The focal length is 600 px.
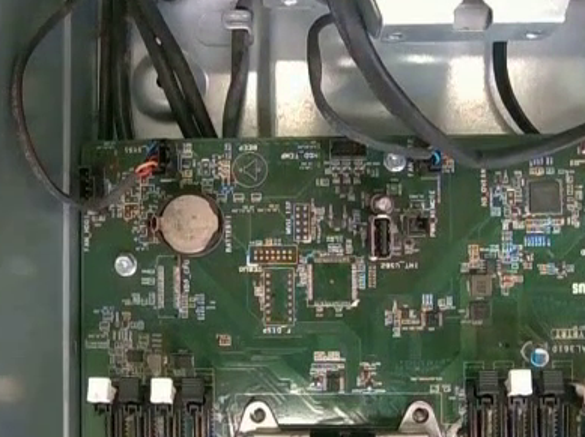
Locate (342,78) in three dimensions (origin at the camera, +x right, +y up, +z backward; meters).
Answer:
(0.019, 0.052, -0.224)

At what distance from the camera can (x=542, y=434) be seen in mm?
197

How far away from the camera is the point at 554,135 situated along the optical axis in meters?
0.197

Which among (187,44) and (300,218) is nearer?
(300,218)

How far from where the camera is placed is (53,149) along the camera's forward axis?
19.9 centimetres

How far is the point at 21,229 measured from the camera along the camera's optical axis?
180 mm

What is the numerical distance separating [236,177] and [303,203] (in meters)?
0.025

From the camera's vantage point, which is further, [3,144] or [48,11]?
[48,11]

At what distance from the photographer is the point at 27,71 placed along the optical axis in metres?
0.182

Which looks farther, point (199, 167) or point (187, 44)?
point (187, 44)

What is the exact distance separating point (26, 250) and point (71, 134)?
0.047 m

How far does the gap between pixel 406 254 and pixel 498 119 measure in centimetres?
6.3

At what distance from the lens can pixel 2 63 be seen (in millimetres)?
170

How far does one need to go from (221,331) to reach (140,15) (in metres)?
0.119

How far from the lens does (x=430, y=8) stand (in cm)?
12.7

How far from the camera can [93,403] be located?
19.4 centimetres

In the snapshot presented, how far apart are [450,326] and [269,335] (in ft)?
0.205

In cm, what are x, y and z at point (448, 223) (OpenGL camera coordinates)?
(5.4, -0.2, -20.5)

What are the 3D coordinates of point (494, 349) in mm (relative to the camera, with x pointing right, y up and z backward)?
(69, -45, -202)

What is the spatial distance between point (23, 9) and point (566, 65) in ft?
0.612

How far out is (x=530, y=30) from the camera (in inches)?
5.16

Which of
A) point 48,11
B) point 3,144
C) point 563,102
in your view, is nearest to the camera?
point 3,144

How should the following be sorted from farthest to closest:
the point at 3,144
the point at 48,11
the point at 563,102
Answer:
the point at 563,102, the point at 48,11, the point at 3,144
